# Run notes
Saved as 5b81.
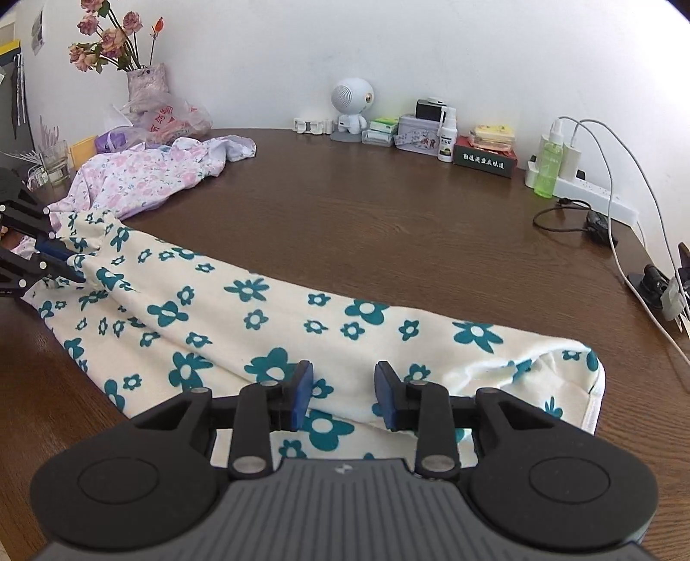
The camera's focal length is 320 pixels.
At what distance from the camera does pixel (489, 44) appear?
That's 40.7 cm.
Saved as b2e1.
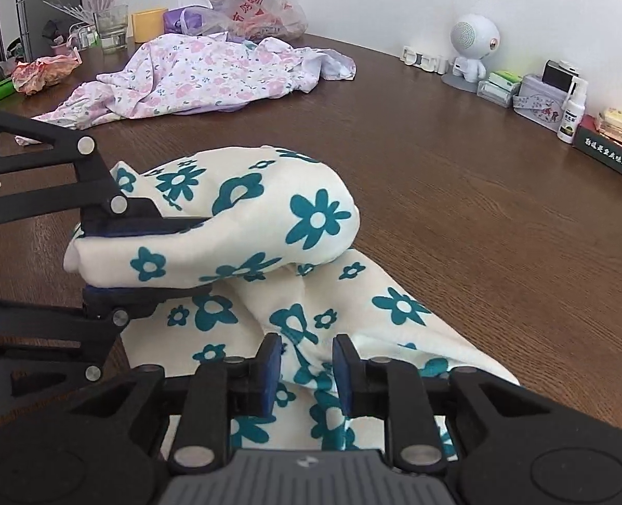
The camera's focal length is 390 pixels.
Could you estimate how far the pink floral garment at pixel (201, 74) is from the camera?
The depth is 47.0 cm.
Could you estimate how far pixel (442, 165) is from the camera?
I'd estimate 36.0 cm.
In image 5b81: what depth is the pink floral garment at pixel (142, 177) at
Close to 39.4 cm.
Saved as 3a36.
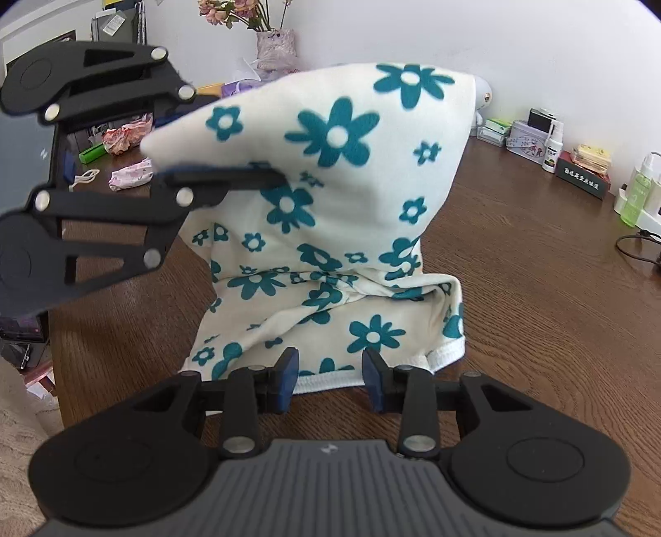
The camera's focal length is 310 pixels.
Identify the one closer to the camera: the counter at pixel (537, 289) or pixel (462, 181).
The counter at pixel (537, 289) is in front.
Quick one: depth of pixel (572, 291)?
The camera is 21.6 cm from pixel (572, 291).
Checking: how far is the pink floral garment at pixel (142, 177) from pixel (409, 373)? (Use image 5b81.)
Estimated: 46.5 cm.
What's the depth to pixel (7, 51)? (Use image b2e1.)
About 285.6 cm.
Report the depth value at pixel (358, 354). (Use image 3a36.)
I'd say 17.7 cm.
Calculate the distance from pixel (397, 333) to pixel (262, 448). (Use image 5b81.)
Somewhere around 13.0 cm.
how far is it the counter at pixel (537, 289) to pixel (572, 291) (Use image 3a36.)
About 4.3 cm, straight-line.
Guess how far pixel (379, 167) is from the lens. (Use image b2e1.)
I'd estimate 34.6 cm.
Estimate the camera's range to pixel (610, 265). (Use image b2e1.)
Approximately 26.2 cm.
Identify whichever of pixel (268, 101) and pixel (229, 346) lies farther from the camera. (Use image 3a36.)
Pixel (229, 346), it's more distant.
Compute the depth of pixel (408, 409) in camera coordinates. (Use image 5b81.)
9.0 cm or so.
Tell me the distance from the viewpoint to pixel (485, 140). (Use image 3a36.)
I'd estimate 51.8 cm.
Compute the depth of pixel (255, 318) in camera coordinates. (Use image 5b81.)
It's roughly 18.5 cm from the lens.
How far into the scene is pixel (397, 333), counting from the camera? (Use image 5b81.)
Its depth is about 18.2 cm.
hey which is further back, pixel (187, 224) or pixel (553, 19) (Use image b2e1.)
Pixel (553, 19).
